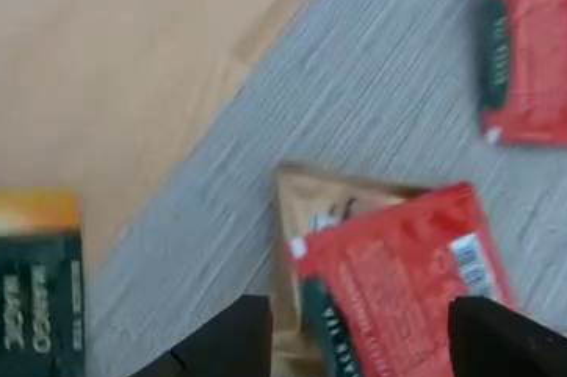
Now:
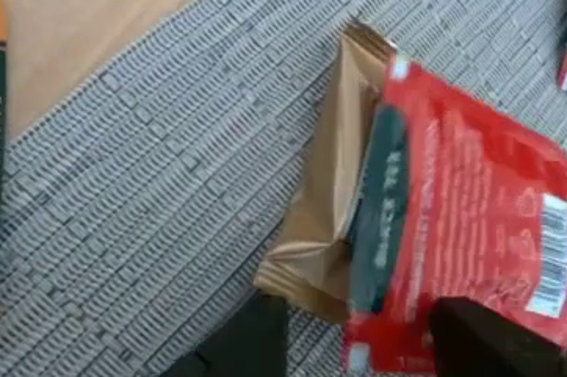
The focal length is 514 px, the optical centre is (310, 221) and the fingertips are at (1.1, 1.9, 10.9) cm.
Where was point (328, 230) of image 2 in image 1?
[294, 319]
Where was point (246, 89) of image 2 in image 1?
[229, 212]
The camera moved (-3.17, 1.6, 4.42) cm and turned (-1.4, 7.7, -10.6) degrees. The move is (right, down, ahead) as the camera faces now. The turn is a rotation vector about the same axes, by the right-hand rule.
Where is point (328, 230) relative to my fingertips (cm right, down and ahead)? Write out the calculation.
Match in image 1: (294, 319)
Lens distortion: small
Without the rotation = (294, 319) rotated by (1.4, -7.7, 10.6) degrees = (208, 296)
Parallax in x = 208 - 328 = -120 px
Pixels from centre = 208 - 310 = -102 px
Depth = (focal length × move right - pixels from centre × move ahead) / parallax = (514 × (-3.17) - (-102) × 4.42) / (-120) = (-1629.38 - (-450.84)) / (-120) = -1178.54 / (-120) = 9.8 cm
Right of the camera = (x - centre x) × depth / focal length = (328 - 310) × 9.8 / 514 = 0.3 cm
Down from the camera = (y - centre y) × depth / focal length = (230 - 221) × 9.8 / 514 = 0.2 cm
Offset = (right, down, depth) - fingertips = (0.3, 0.2, 9.8) - (1.1, 1.9, 10.9) = (-0.8, -1.7, -1.1) cm
Between the fingers? no
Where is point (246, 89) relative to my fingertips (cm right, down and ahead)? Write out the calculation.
Match in image 1: (229, 212)
Lens distortion: small
Without the rotation = (229, 212) rotated by (1.4, -7.7, 10.6) degrees = (161, 177)
Parallax in y = 177 - 89 = 88 px
Pixels from centre = 177 - 221 = -44 px
Depth = (focal length × move down - pixels from centre × move ahead) / parallax = (514 × 1.6 - (-44) × 4.42) / 88 = (822.4 - (-194.48)) / 88 = 1016.88 / 88 = 11.6 cm
Right of the camera = (x - centre x) × depth / focal length = (246 - 310) × 11.6 / 514 = -1.4 cm
Down from the camera = (y - centre y) × depth / focal length = (89 - 221) × 11.6 / 514 = -3.0 cm
Offset = (right, down, depth) - fingertips = (-1.4, -3.0, 11.6) - (1.1, 1.9, 10.9) = (-2.5, -4.9, 0.7) cm
Between the fingers? no
